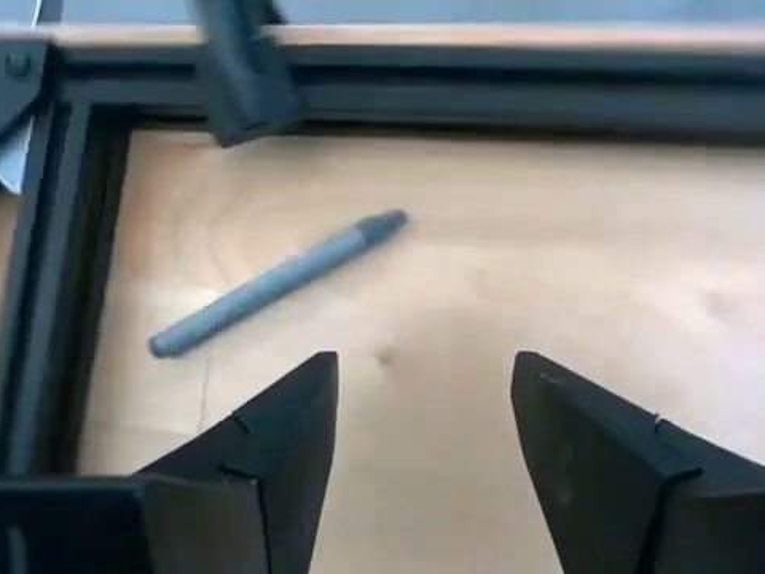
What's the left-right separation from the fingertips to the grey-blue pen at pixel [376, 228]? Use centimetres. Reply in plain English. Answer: Roughly 1.1 cm to the left for the grey-blue pen at pixel [376, 228].
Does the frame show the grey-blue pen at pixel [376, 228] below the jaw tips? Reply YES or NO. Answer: NO.
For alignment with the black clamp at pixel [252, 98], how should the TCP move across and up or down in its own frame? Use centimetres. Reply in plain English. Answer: The sideways and vertical offset from the gripper's axis to the black clamp at pixel [252, 98] is 4.4 cm to the left and 5.7 cm up.
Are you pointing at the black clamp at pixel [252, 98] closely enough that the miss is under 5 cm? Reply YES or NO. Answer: NO.
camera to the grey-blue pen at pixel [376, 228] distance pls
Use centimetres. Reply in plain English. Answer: Its depth is about 15.6 cm.
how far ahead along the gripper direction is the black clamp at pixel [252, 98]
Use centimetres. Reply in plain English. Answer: 5.1 cm along the approach axis.
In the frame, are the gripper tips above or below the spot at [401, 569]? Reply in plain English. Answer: The gripper tips appear above the spot at [401, 569] in the frame.
